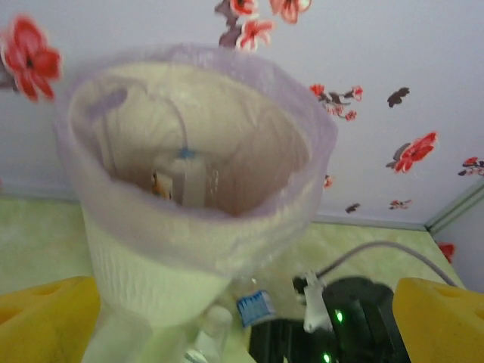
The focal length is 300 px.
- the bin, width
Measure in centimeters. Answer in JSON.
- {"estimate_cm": 25.5}
